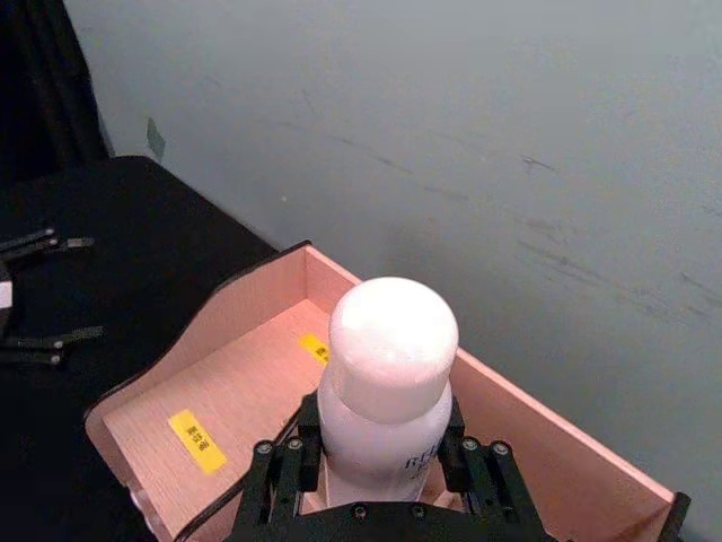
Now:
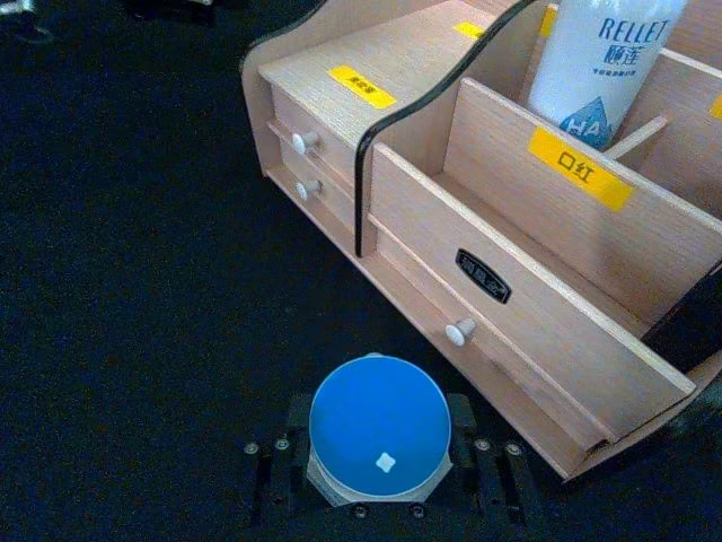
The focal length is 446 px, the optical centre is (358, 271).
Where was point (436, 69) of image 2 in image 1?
[271, 406]
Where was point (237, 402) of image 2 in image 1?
out of view
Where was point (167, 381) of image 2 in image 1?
out of view
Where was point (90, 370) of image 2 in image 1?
out of view
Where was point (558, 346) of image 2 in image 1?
out of view
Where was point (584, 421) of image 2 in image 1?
out of view
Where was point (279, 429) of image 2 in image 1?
out of view
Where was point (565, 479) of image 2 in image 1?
out of view
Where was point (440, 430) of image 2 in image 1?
out of view
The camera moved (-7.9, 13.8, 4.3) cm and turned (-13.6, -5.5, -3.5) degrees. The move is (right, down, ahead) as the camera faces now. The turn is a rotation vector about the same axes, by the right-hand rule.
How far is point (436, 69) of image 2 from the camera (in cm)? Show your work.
In image 1: (271, 406)
Lens distortion: small
With the camera's turn undone = (271, 406) rotated by (13.6, 5.5, 3.5) degrees = (313, 291)
Disparity in y = 291 - 69 = 222 px
Pixels from centre = 291 - 271 = 20 px
Depth = (focal length * move down - pixels from centre * move ahead) / disparity = (446 * 13.8 - 20 * 4.3) / 222 = (6154.8 - 86) / 222 = 6068.8 / 222 = 27.3 cm
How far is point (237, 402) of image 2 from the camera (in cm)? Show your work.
In image 1: out of view, so can't triangulate
Depth by eye ~ 22.8 cm
